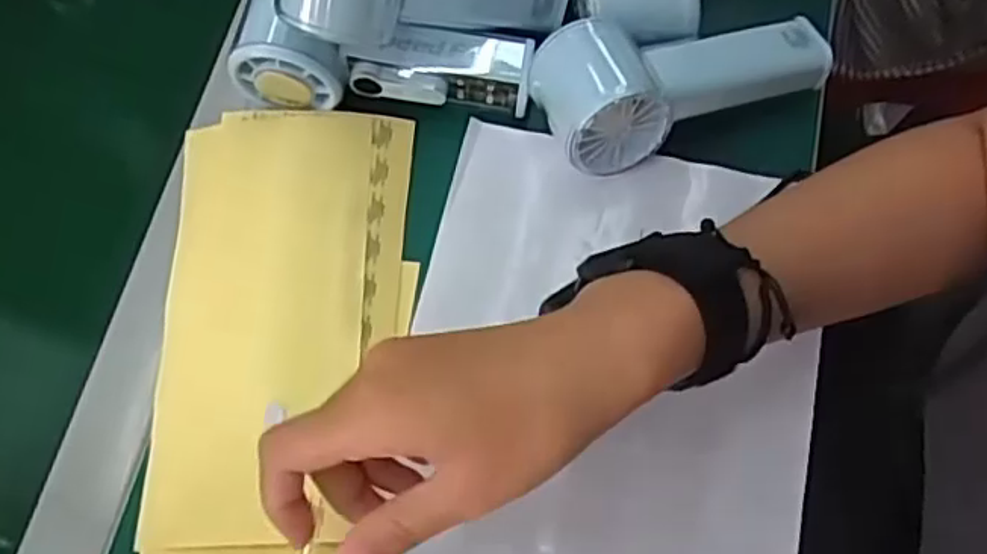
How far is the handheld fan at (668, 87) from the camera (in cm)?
44.7
